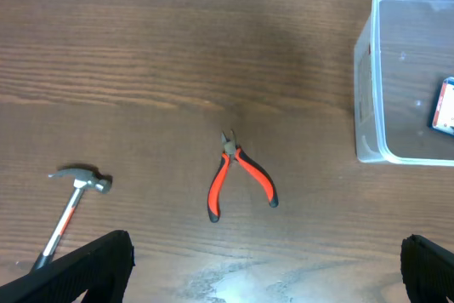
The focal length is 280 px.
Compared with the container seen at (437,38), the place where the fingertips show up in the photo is lower.
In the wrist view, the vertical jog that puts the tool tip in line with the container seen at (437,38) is 44mm up.
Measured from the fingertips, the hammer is 307mm away.
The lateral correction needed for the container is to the right.
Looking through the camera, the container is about 372mm away.
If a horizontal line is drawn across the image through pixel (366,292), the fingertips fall above it.
